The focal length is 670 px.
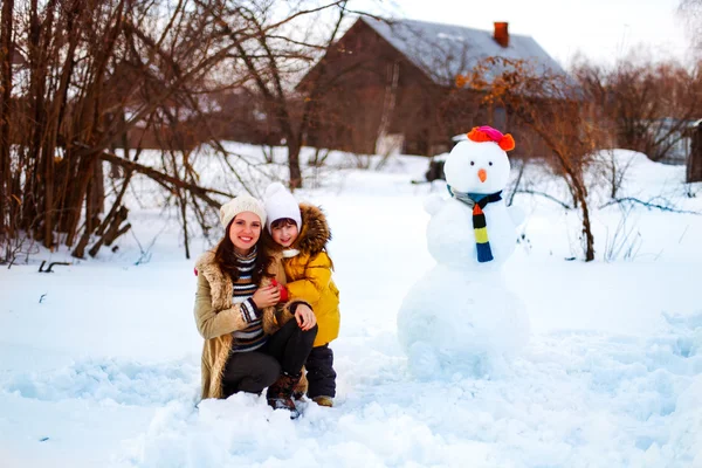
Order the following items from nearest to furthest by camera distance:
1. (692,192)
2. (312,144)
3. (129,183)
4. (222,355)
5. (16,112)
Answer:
(222,355)
(16,112)
(129,183)
(692,192)
(312,144)

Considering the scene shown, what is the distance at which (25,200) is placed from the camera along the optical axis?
5965mm

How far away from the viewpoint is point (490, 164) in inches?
133

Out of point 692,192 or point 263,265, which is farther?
point 692,192

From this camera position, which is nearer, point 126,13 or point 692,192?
point 126,13

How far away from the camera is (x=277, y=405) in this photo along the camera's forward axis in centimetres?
288

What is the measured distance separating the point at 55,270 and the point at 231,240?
125 inches

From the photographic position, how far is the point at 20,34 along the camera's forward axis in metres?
5.32

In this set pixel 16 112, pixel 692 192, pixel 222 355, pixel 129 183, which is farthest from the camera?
pixel 692 192

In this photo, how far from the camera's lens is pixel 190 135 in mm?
6855

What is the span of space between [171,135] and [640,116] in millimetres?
10494

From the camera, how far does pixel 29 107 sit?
225 inches

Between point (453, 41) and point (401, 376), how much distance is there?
2027 centimetres

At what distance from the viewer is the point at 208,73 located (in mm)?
6453

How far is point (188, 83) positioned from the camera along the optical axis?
250 inches

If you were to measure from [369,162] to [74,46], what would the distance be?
13783 mm

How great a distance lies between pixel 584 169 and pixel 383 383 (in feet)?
16.1

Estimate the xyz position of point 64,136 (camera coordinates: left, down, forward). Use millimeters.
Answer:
(2575, -879, 6039)

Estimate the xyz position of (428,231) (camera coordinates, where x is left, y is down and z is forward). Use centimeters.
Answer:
(-41, -2, 353)

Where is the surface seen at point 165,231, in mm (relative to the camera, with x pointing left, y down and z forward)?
(2263, -36, 8188)

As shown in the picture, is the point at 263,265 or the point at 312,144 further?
the point at 312,144

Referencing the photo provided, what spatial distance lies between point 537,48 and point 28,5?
74.2 feet

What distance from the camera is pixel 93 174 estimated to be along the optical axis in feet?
21.0
